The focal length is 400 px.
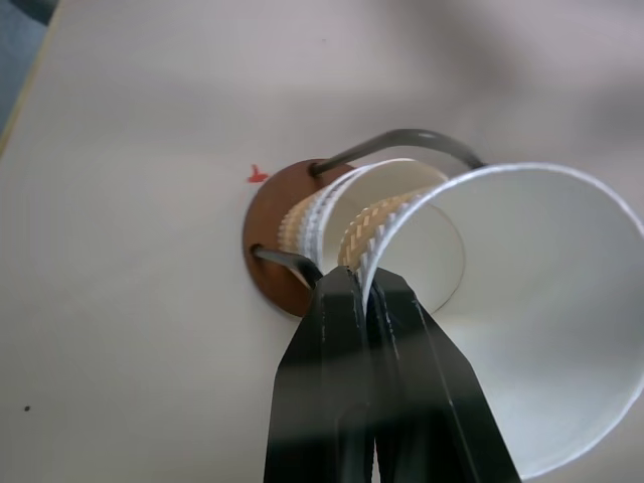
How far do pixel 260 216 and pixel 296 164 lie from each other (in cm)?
4.3

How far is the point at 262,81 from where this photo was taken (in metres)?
0.26

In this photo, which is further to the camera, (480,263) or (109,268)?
(109,268)

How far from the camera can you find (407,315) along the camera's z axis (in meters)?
0.07

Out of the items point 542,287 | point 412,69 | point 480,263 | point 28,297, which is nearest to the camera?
point 542,287

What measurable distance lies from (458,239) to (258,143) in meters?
0.15

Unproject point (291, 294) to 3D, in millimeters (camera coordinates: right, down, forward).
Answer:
(-16, 34, 263)

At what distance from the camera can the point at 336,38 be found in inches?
11.11

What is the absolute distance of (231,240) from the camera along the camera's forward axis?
256 millimetres

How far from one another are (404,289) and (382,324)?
1.1 centimetres

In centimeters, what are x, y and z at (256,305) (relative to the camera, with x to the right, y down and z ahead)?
(-3.9, 4.1, 26.1)

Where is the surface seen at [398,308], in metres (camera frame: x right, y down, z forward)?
(0.015, 0.012, 0.072)

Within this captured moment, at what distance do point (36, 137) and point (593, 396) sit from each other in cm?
27.2

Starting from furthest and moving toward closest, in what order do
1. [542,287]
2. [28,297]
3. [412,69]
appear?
[412,69]
[28,297]
[542,287]

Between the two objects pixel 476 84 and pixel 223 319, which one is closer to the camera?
pixel 223 319

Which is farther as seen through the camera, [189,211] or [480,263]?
[189,211]

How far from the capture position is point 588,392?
3.64 inches

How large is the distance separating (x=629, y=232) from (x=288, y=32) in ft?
0.82

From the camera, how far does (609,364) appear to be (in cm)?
9.2

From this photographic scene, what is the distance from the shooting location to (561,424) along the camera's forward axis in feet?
0.30

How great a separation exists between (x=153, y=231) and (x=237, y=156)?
0.07m

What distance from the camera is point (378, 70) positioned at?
0.961 ft

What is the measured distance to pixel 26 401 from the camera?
221mm
